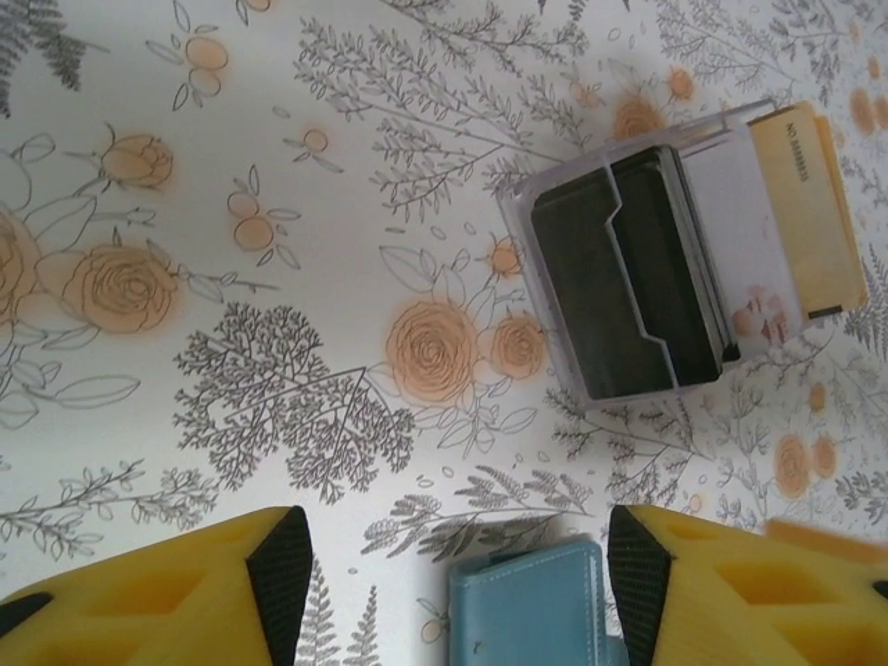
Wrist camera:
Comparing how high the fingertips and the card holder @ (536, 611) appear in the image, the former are higher.
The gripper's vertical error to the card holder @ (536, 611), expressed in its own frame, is 11.2 cm down.
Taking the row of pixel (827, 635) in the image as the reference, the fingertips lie above it.
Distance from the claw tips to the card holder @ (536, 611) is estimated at 13.5 cm.
